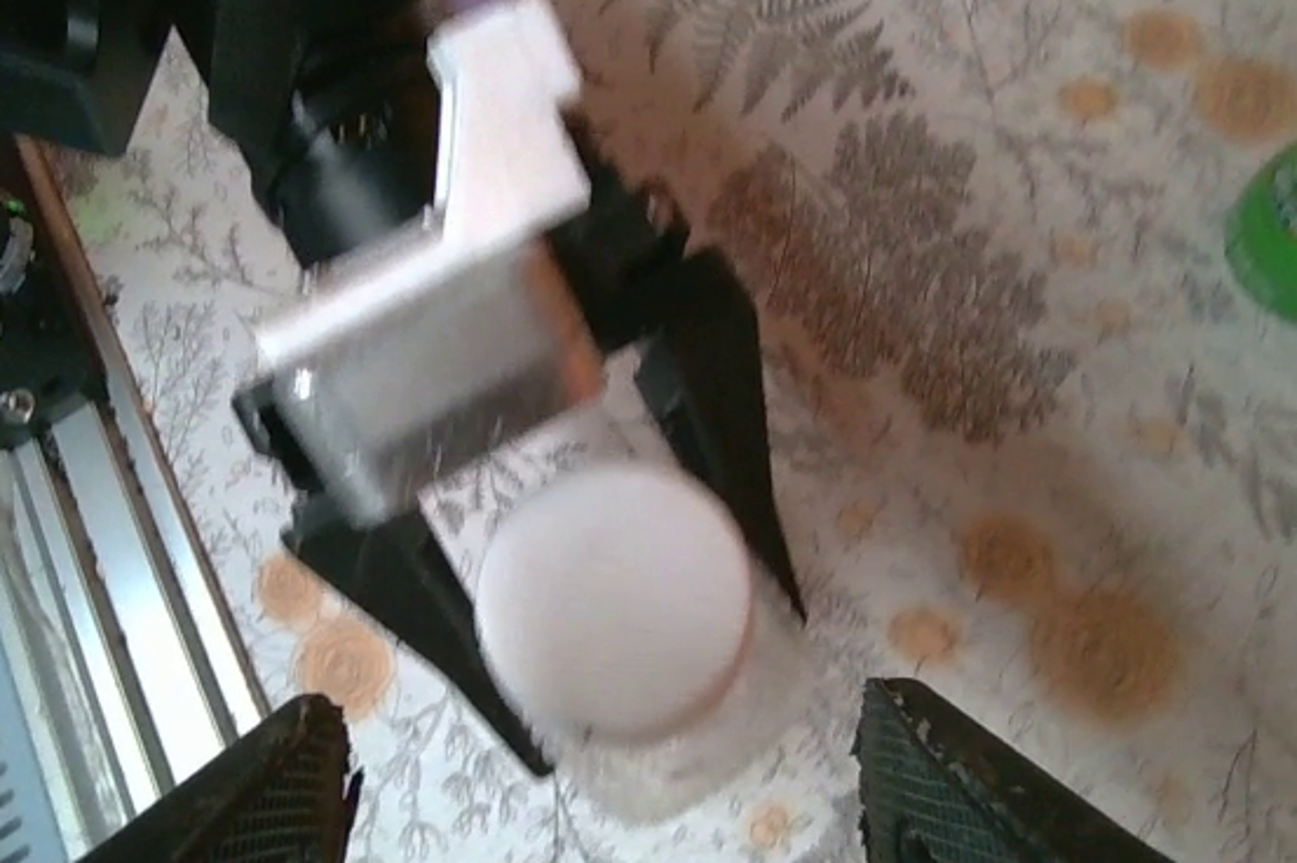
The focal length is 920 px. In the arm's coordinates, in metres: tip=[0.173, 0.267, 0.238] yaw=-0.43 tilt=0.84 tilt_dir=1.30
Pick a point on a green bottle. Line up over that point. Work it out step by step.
Green bottle: at (1279, 240)
Spot straight below the gripper: (641, 735)
Offset right in the image ~ 0.189 m
Offset up in the image ~ 0.150 m
Image right, in the arm's axes = (cos(yaw), sin(yaw)) = (cos(-0.43), sin(-0.43)) = (0.909, -0.417)
Image up, in the arm's axes = (-sin(yaw), cos(yaw)) = (0.417, 0.909)
Move = offset right * image right + offset up * image up = 0.189 * (0.909, -0.417) + 0.150 * (0.417, 0.909) = (0.234, 0.058) m
Target = tip + move = (0.173, 0.267) + (0.234, 0.058) = (0.407, 0.325) m
Length of the move = sqrt(0.234**2 + 0.058**2) = 0.241 m
Lined up to begin with (within 0.02 m)? 0.241 >= 0.02, so no
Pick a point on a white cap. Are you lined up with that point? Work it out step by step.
White cap: at (613, 596)
Spot straight below the gripper: (641, 735)
Offset right in the image ~ -0.004 m
Offset up in the image ~ 0.018 m
Image right, in the arm's axes = (cos(yaw), sin(yaw)) = (cos(-0.43), sin(-0.43)) = (0.909, -0.417)
Image up, in the arm's axes = (-sin(yaw), cos(yaw)) = (0.417, 0.909)
Move = offset right * image right + offset up * image up = -0.004 * (0.909, -0.417) + 0.018 * (0.417, 0.909) = (0.004, 0.018) m
Target = tip + move = (0.173, 0.267) + (0.004, 0.018) = (0.177, 0.285) m
Length of the move = sqrt(0.004**2 + 0.018**2) = 0.018 m
Lined up (within 0.02 m)? 0.018 < 0.02, so yes
